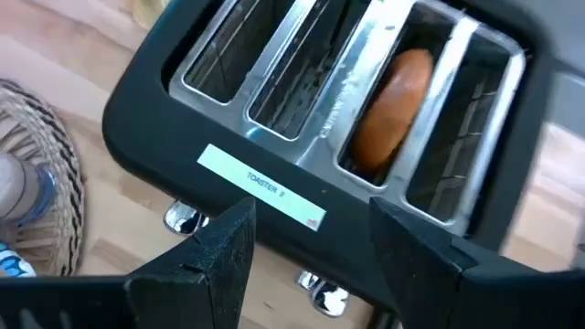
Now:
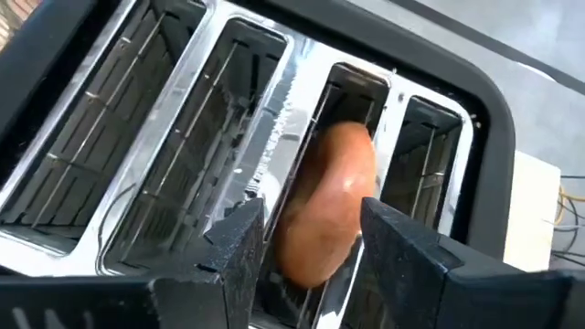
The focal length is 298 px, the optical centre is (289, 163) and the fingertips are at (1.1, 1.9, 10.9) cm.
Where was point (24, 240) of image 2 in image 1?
[198, 91]
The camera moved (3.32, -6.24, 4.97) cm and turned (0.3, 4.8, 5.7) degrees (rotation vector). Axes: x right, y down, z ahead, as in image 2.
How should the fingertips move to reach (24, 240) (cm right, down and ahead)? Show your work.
In image 1: (198, 91)
Lens distortion: small
Corrected for the turn = (198, 91) rotated by (-0.3, -4.8, -5.7) degrees = (163, 101)
Parallax in x = 163 - 24 = 139 px
Pixels from centre = 163 - 289 = -126 px
Depth = (focal length × move right - pixels from centre × move ahead) / parallax = (298 × 3.32 - (-126) × 4.97) / 139 = (989.36 - (-626.22)) / 139 = 1615.58 / 139 = 11.6 cm
Right of the camera ≈ -10.5 cm
Down from the camera ≈ 3.1 cm
Offset = (right, down, depth) - fingertips = (-10.5, 3.1, 11.6) - (1.1, 1.9, 10.9) = (-11.6, 1.2, 0.7) cm
Would the fingertips close on that exact spot? no
